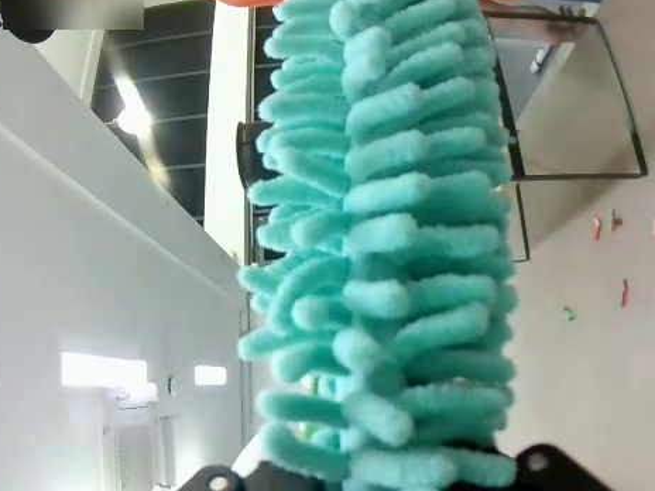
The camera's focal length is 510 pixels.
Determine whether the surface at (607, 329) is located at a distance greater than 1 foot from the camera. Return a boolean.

True

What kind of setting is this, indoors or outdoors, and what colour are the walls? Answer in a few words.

Indoors, with white walls

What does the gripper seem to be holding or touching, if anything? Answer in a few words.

A fluffy teal duster

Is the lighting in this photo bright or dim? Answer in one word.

Bright

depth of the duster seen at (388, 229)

0.4 feet.

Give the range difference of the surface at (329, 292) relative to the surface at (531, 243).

-2.3 feet.

